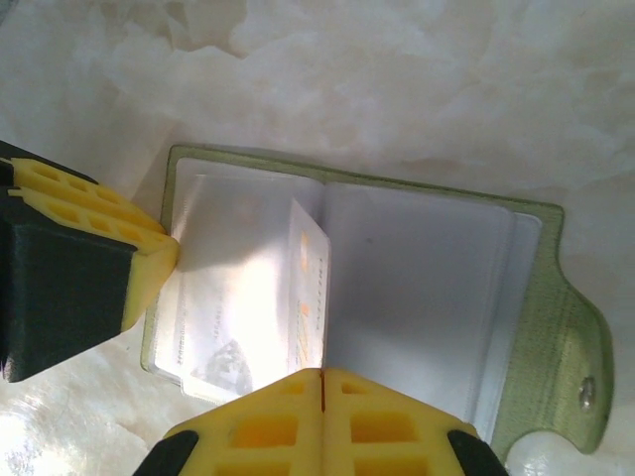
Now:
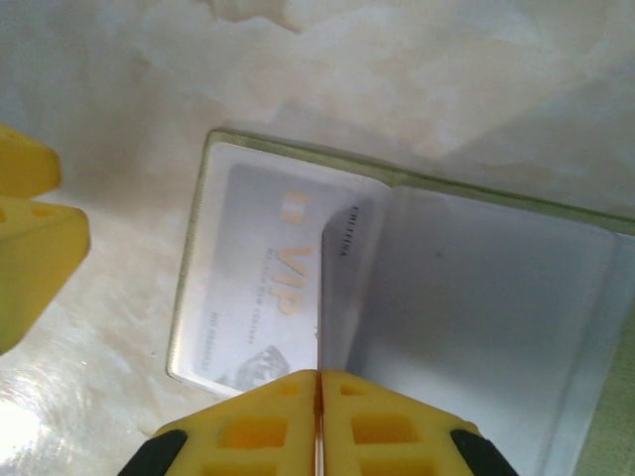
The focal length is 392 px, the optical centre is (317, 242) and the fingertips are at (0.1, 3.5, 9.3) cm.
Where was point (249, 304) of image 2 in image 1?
[213, 302]
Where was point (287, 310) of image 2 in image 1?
[244, 306]
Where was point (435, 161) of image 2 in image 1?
[361, 160]
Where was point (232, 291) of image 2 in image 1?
[198, 291]
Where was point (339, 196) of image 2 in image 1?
[283, 196]
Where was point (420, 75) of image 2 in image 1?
[344, 88]
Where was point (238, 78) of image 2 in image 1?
[194, 99]
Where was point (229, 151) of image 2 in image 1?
[189, 163]
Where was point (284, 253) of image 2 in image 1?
[240, 252]
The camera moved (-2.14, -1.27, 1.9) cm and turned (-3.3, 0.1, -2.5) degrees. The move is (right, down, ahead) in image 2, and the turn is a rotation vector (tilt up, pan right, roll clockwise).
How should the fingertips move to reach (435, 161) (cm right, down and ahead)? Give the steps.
In image 1: (361, 160)
Lens distortion: small
Without the rotation = (361, 160) rotated by (3.3, -0.1, 2.5) degrees = (365, 138)
Shift in x = 365 − 435 = -70 px
Pixels from centre = 365 − 317 = 48 px
Depth = (focal length × move right − pixels from centre × move ahead) / shift = (392 × (-2.14) − 48 × 1.9) / (-70) = (-838.88 − 91.2) / (-70) = -930.08 / (-70) = 13.3 cm
Right of the camera = (x − centre x) × depth / focal length = (435 − 317) × 13.3 / 392 = 4.0 cm
Down from the camera = (y − centre y) × depth / focal length = (161 − 242) × 13.3 / 392 = -2.7 cm
Offset = (right, down, depth) − fingertips = (4.0, -2.7, 13.3) − (0.1, 3.5, 9.3) = (3.9, -6.2, 4.0) cm
If I closed now, would that point be between the fingertips? no
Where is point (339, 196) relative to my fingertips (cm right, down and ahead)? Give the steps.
In image 1: (283, 196)
Lens distortion: small
Without the rotation = (283, 196) rotated by (3.3, -0.1, 2.5) degrees = (285, 171)
Shift in x = 285 − 339 = -54 px
Pixels from centre = 285 − 317 = -32 px
Depth = (focal length × move right − pixels from centre × move ahead) / shift = (392 × (-2.14) − (-32) × 1.9) / (-54) = (-838.88 − (-60.8)) / (-54) = -778.08 / (-54) = 14.4 cm
Right of the camera = (x − centre x) × depth / focal length = (339 − 317) × 14.4 / 392 = 0.8 cm
Down from the camera = (y − centre y) × depth / focal length = (196 − 242) × 14.4 / 392 = -1.7 cm
Offset = (right, down, depth) − fingertips = (0.8, -1.7, 14.4) − (0.1, 3.5, 9.3) = (0.7, -5.2, 5.1) cm
If I closed now, would that point be between the fingertips? no
